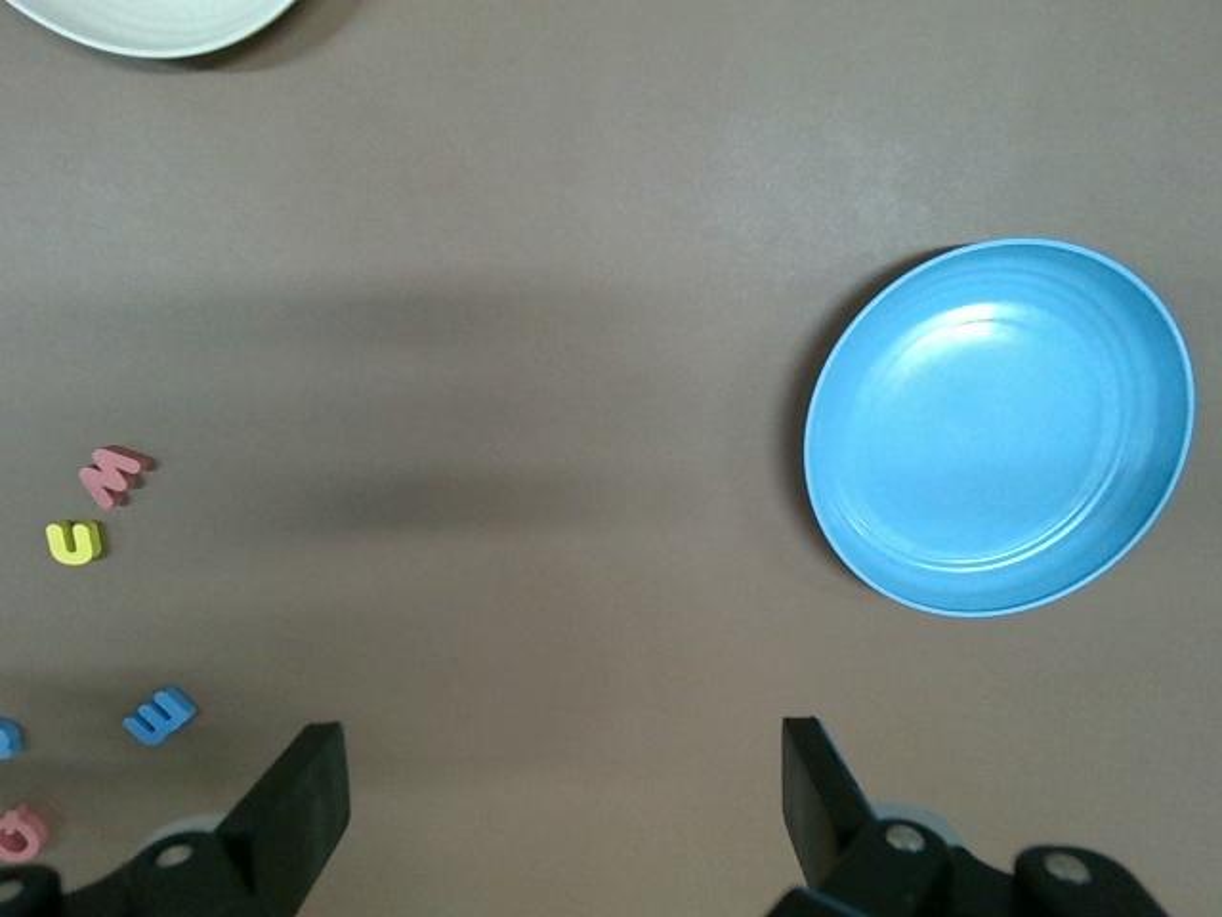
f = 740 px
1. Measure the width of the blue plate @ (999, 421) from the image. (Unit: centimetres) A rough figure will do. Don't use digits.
Twenty centimetres
